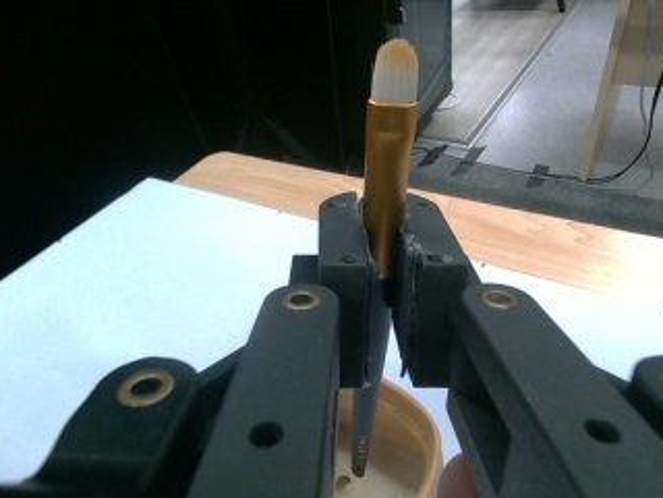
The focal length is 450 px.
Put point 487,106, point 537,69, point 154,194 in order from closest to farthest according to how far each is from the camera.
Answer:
point 154,194
point 487,106
point 537,69

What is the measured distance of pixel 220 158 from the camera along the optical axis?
59.3 centimetres

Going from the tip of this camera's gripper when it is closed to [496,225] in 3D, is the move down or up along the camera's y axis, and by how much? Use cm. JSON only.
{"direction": "up", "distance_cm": 2.8}

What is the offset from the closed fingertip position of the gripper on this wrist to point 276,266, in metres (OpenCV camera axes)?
(-0.059, 0.008, 0.272)

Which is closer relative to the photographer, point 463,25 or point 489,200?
point 489,200

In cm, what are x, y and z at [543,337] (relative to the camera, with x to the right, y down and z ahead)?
(3.2, 1.3, 6.5)

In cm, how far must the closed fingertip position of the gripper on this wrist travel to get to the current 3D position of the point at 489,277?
24.6

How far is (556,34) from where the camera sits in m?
2.50

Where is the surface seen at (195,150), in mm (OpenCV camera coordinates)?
(-420, -307, 1416)

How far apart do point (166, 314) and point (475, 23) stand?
3118 millimetres

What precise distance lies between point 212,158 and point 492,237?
1.236 feet

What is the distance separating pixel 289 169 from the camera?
54.3 centimetres

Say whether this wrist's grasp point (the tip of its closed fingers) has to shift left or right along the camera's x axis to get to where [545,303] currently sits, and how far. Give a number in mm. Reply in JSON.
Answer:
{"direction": "right", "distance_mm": 136}

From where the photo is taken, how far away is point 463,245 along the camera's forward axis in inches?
15.37

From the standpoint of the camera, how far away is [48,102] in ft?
3.36

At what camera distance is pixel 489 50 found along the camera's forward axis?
2.48 m

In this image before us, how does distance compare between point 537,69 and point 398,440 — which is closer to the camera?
point 398,440

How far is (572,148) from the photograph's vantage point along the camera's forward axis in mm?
1637

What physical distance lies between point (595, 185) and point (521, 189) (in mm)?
237

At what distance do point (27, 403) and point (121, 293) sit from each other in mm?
105

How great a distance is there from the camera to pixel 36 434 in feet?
0.99

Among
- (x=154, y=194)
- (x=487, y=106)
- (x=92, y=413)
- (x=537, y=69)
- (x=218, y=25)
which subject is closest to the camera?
(x=92, y=413)

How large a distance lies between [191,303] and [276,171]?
0.741 feet

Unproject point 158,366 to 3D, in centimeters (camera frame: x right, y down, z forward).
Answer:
(-2.4, 1.6, 6.4)

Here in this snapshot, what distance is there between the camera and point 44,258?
17.83 inches
